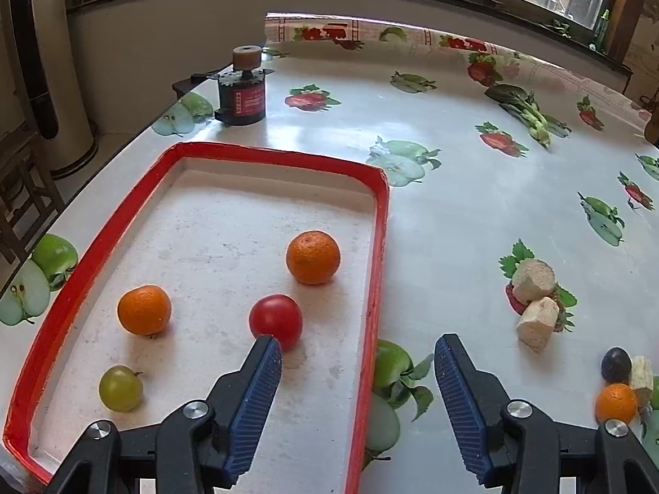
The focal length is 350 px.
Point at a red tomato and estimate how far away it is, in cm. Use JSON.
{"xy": [276, 320], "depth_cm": 19.1}
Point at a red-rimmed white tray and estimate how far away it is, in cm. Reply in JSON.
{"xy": [377, 242], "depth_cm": 25.6}
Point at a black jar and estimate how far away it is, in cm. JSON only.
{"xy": [242, 97], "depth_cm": 35.5}
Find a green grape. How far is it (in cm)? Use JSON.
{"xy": [119, 388], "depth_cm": 14.9}
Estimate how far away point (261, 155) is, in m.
0.298
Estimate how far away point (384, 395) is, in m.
0.197
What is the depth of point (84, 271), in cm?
19.1
